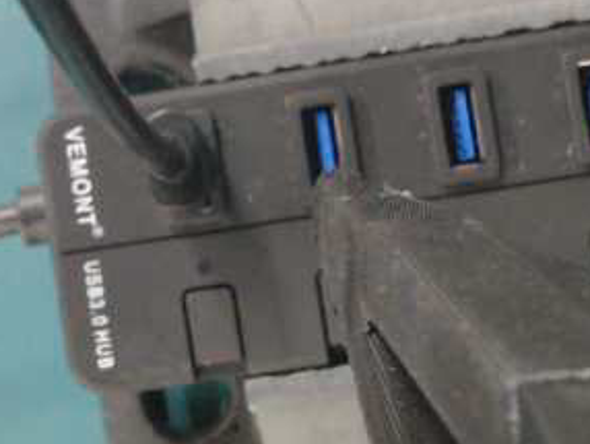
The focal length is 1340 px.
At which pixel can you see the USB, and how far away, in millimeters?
(188, 168), 185 millimeters

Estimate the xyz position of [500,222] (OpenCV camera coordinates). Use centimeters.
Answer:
(3.1, 0.0, 20.7)

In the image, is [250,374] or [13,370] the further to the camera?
[13,370]

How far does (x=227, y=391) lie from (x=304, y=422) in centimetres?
5.3

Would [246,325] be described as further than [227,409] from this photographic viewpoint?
No

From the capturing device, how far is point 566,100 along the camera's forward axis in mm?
207

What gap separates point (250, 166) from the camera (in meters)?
0.206

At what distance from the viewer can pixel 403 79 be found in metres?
0.207

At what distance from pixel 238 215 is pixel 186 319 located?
0.018 meters

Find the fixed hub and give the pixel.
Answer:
(483, 217)

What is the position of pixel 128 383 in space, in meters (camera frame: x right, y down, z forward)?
(-0.026, 0.025, 0.207)

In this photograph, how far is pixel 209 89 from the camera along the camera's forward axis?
0.679ft

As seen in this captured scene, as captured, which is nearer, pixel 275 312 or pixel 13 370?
pixel 275 312

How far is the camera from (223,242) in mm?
207

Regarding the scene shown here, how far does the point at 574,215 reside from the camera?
0.207 meters

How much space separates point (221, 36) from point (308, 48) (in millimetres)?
14

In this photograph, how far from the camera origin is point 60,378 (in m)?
0.263

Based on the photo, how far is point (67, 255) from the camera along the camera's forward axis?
8.13 inches

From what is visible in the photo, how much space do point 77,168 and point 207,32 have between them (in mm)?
29
